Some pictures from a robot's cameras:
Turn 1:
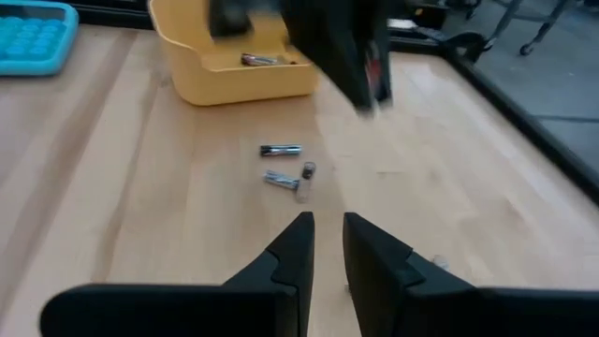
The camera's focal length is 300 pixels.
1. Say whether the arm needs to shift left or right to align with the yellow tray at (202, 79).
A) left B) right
A) left
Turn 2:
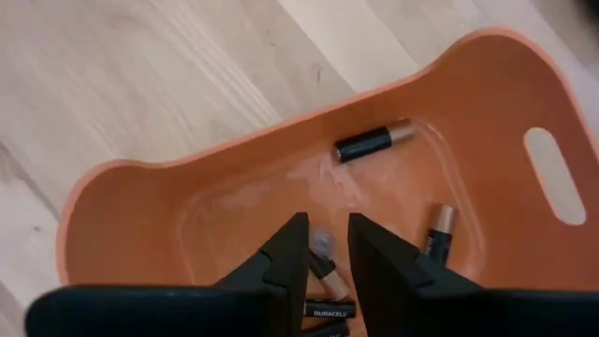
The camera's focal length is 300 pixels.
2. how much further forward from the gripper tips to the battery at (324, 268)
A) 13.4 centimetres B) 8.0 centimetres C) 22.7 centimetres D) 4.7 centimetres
D) 4.7 centimetres
